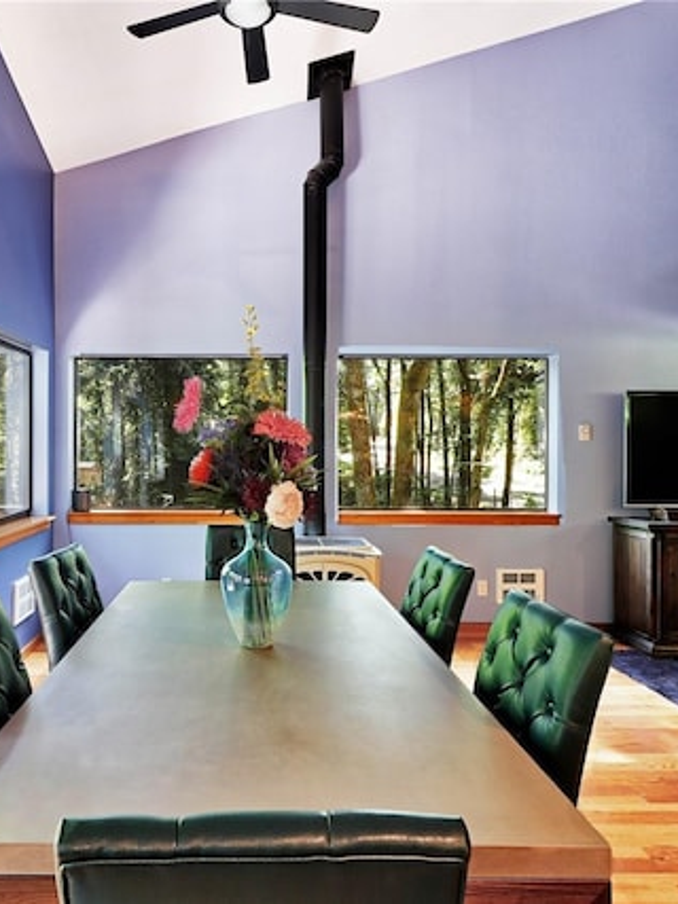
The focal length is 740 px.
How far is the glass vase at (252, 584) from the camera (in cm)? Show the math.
Opposite edges: (266, 525), (242, 647)
Real size ≈ 29.8 cm
Size in the image = √((266 − 242)² + (647 − 525)²) = 124 px
Depth = focal length × real size / size in the image = 740 × 29.8 / 124 = 177.8 cm
